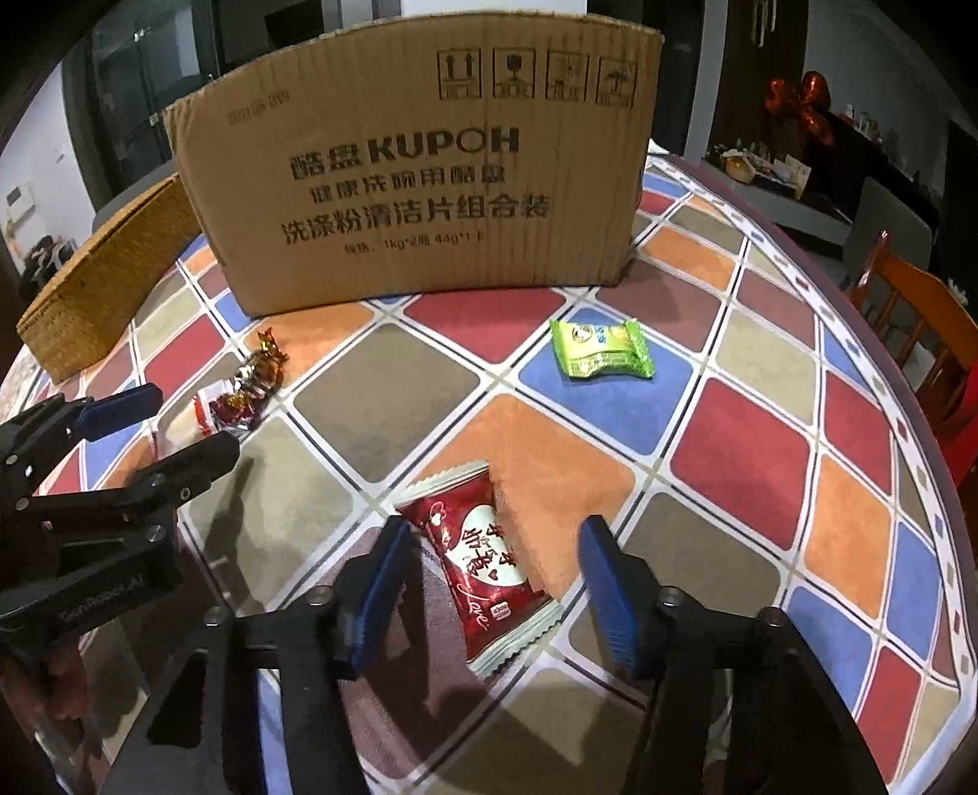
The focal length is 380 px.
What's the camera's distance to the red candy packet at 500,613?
I'd estimate 9.7 cm.
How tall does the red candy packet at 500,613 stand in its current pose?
It stands 1.9 cm high.
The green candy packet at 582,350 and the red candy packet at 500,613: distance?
About 11.2 cm.
